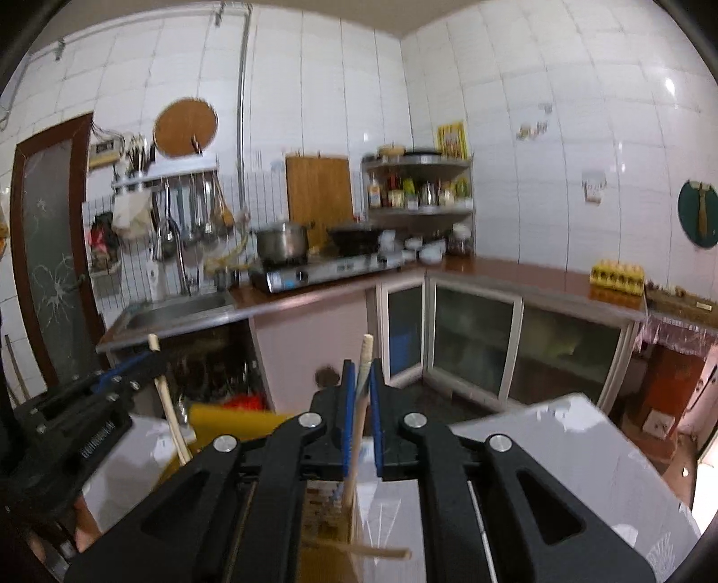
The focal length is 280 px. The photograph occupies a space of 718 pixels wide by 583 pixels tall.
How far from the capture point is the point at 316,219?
1.601 meters

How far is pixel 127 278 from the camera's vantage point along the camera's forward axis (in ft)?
3.456

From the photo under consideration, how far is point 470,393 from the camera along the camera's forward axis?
4.298ft

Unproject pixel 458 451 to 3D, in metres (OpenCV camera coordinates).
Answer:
(0.027, 0.042, 0.063)

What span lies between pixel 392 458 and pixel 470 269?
139.9 centimetres

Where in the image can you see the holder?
(229, 424)

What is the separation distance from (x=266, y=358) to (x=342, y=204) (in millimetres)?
1075

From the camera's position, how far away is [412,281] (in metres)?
1.376

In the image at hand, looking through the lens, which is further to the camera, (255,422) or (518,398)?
(518,398)

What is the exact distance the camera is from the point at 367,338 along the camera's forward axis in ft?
0.446

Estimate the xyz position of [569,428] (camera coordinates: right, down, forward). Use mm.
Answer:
(306, 197, 281)

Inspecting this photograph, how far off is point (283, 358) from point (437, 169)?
1500 millimetres

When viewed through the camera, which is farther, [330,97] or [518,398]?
[330,97]

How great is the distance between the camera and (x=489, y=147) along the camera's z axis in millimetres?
1447

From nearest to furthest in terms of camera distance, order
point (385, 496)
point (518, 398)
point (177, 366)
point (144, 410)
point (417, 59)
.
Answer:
1. point (385, 496)
2. point (144, 410)
3. point (518, 398)
4. point (177, 366)
5. point (417, 59)

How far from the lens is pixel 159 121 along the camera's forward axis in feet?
3.098

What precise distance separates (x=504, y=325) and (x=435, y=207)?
86.9 cm

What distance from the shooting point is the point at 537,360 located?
3.300 feet
